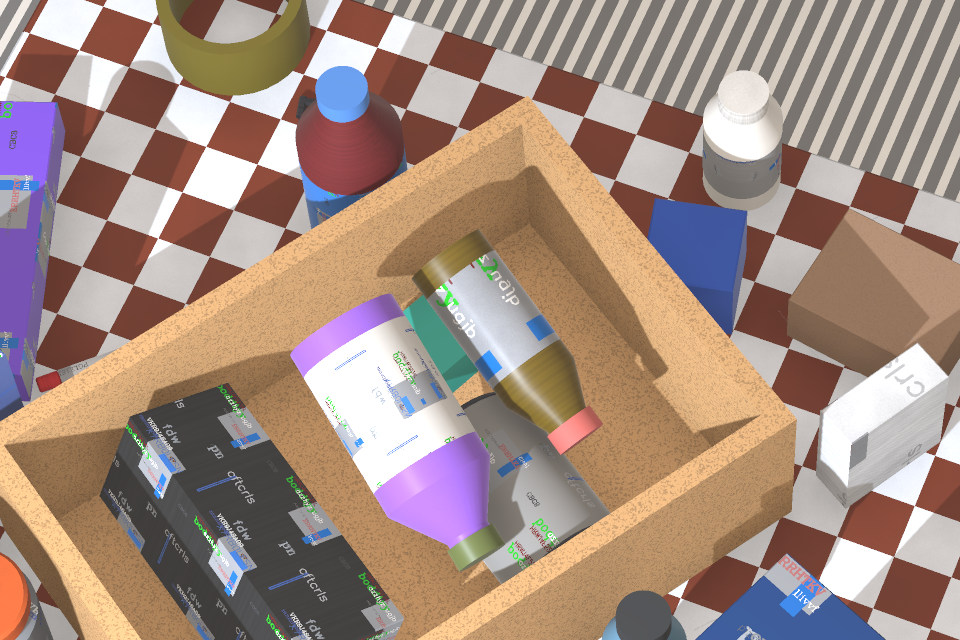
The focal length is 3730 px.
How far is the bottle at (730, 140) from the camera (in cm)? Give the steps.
True span ≈ 4.6 cm
Endpoints: (703, 140), (781, 140)
Span in the image = 781 - 703 = 78 px
Distance = focal length × true span / span in the image = 3730 × 4.6 / 78 = 220.0 cm
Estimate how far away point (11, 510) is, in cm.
209.8
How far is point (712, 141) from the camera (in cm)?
221.1
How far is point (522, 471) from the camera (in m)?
2.106
